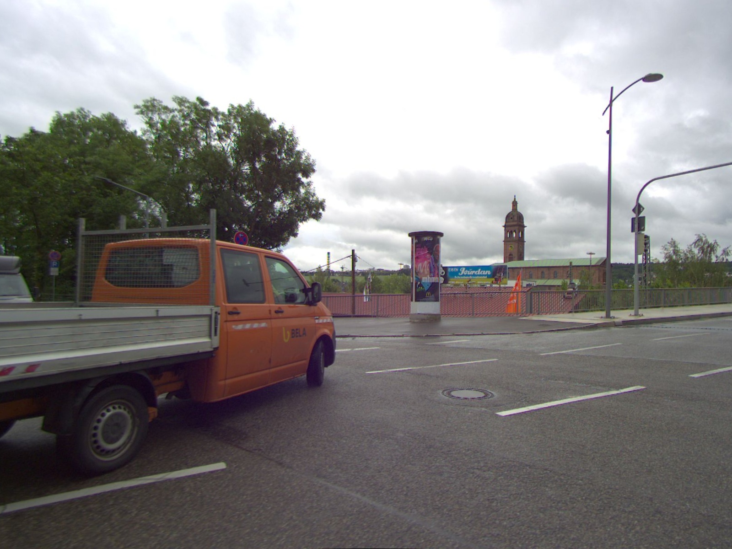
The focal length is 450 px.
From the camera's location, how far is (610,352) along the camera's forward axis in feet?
30.9

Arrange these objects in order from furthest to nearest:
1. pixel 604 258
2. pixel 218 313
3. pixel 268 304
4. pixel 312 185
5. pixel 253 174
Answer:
1. pixel 312 185
2. pixel 253 174
3. pixel 604 258
4. pixel 268 304
5. pixel 218 313

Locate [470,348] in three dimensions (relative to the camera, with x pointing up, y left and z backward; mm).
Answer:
(-1662, -2429, -10464)

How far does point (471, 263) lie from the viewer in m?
50.7

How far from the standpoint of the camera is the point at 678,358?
855cm

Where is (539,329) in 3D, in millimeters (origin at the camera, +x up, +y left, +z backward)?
(-1749, -5712, -14733)

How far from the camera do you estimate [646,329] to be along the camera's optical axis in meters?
13.8

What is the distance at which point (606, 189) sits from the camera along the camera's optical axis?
56.9ft

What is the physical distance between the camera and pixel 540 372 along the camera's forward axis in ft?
24.4

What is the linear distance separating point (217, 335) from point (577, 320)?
14670 millimetres

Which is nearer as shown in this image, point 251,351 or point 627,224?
point 251,351

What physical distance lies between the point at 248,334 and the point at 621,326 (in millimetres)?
14079

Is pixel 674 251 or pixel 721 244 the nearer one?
pixel 721 244

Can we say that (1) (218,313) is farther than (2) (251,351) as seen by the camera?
No

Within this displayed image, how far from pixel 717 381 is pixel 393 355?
18.0ft

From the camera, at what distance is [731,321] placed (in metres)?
15.8

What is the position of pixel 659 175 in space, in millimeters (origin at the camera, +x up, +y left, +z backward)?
(3735, -11506, -17516)

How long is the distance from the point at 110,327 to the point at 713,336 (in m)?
14.2

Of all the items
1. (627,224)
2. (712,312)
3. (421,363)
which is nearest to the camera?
(421,363)

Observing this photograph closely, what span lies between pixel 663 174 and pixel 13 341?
20.5 metres

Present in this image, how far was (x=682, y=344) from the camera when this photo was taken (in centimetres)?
1037

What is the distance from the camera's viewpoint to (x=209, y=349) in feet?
14.4

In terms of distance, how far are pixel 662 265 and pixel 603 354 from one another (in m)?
42.5
